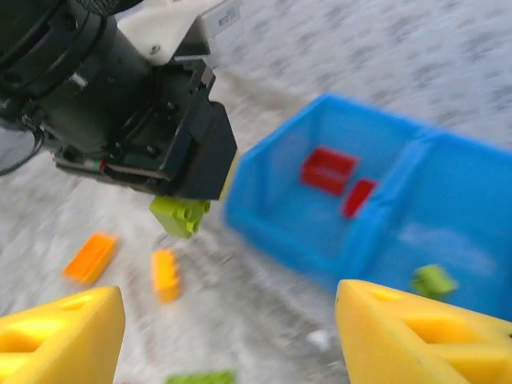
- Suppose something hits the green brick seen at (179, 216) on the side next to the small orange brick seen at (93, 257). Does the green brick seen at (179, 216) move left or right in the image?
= right
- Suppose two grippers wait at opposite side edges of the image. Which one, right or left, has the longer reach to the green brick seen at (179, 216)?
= right
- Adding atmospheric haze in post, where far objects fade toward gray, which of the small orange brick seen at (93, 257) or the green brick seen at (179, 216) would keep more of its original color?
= the green brick
